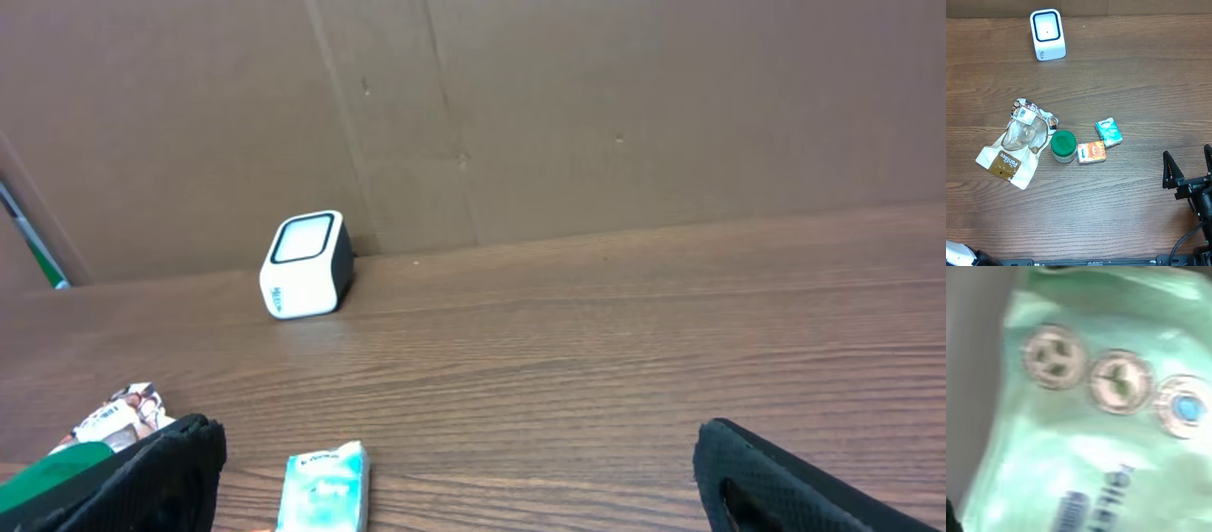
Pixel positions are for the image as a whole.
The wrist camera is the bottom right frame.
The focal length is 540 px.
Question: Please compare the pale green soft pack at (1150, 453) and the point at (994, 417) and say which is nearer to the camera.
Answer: That's the pale green soft pack at (1150, 453).

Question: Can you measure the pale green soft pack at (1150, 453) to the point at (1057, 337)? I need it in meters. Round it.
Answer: Around 0.03 meters.

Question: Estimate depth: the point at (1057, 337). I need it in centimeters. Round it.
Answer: 12 centimeters, roughly.

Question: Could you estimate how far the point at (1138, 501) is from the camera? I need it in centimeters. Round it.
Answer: Approximately 12 centimeters.

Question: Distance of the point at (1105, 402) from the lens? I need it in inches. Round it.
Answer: It's about 5 inches away.

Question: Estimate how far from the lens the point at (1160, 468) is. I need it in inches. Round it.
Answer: It's roughly 5 inches from the lens.

